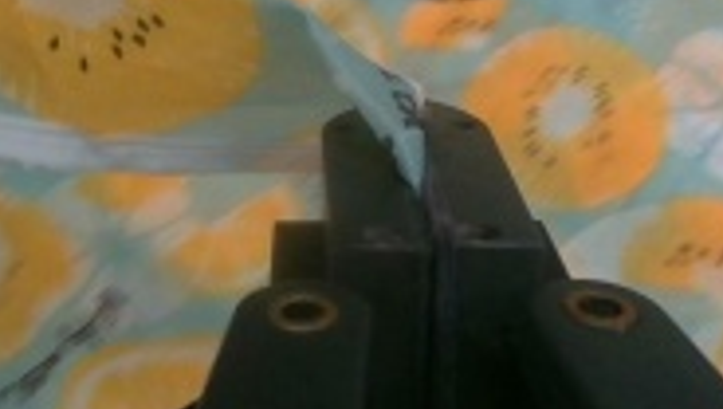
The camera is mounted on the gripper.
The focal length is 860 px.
<question>quick q: the fruit-print cloth bag near column 705, row 49 under 9 cm from the cam?</question>
<answer>No</answer>
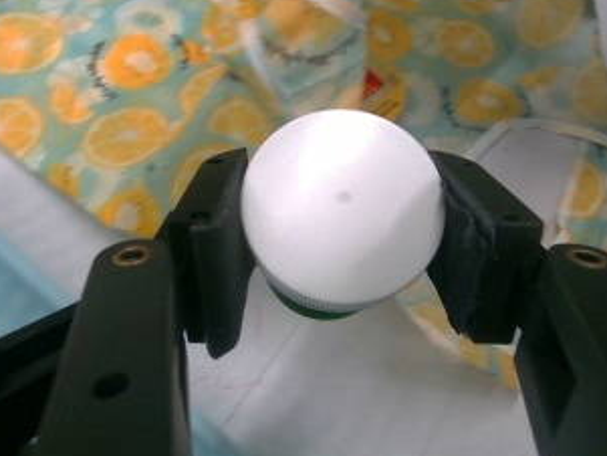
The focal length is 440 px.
<question>quick q: the white bottle near column 339, row 224 under 20 cm from the cam?</question>
<answer>Yes</answer>
